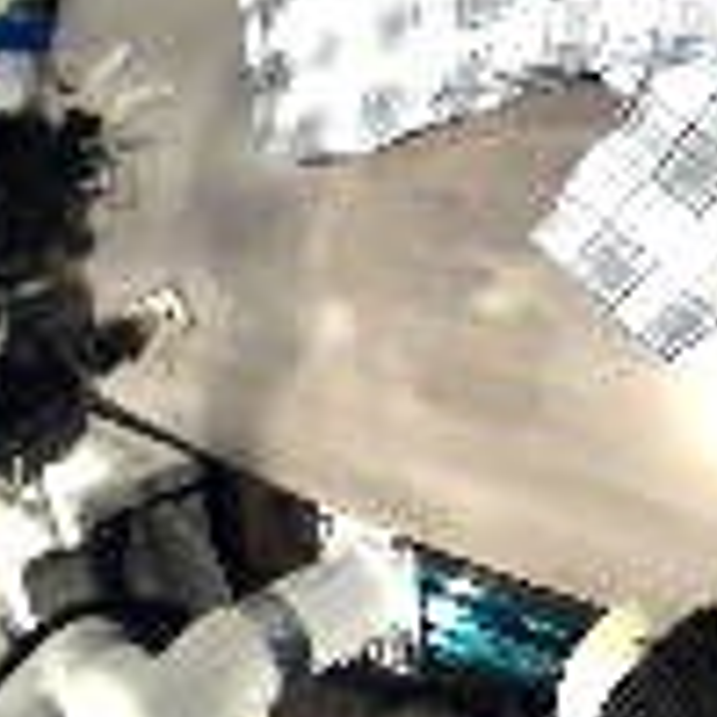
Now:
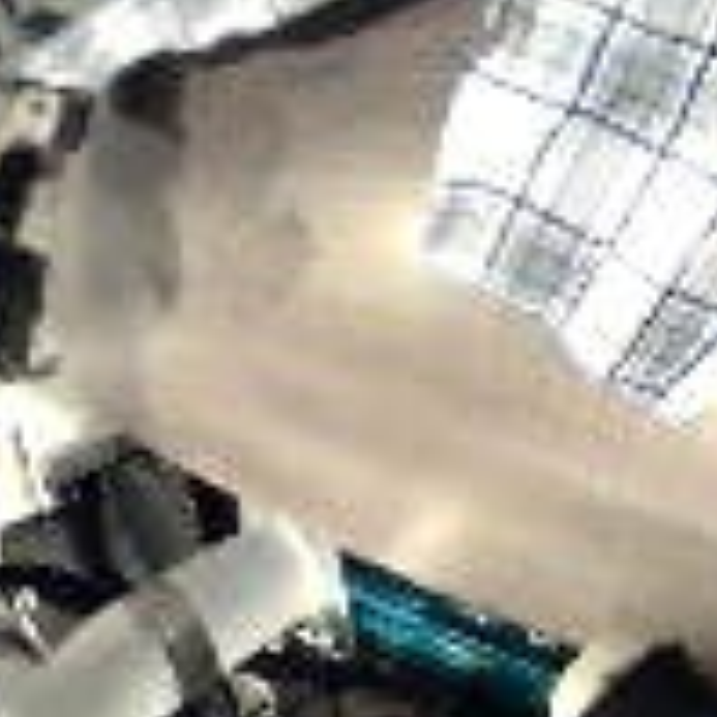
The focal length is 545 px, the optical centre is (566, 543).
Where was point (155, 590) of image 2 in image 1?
[262, 599]
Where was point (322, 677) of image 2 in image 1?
[388, 688]
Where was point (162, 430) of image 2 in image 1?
[279, 458]
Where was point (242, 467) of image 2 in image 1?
[360, 491]
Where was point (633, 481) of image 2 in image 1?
[697, 493]
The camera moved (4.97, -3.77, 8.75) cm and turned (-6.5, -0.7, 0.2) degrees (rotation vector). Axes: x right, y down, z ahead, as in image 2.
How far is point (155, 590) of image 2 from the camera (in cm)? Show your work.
In image 1: (262, 599)
Lens distortion: too large to triangulate
Depth ≈ 35.4 cm
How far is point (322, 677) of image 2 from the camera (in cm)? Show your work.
In image 1: (388, 688)
Lens distortion: too large to triangulate
Depth ≈ 49.4 cm
